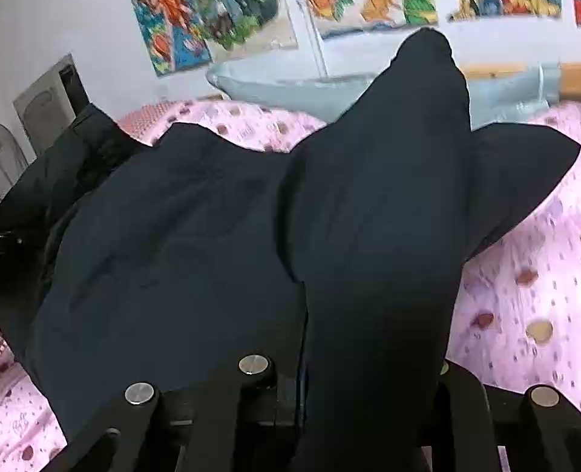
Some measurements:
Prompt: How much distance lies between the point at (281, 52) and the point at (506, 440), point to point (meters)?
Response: Best guess: 0.880 m.

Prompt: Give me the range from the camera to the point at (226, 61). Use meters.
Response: Close to 0.881 m.

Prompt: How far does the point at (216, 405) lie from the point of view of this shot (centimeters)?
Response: Roughly 7.1 cm from the viewpoint.

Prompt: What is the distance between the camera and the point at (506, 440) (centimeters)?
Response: Somewhere near 6.4 cm.

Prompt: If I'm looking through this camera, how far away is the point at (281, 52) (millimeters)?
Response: 802 mm or so.

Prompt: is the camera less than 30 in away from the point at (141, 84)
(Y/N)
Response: N

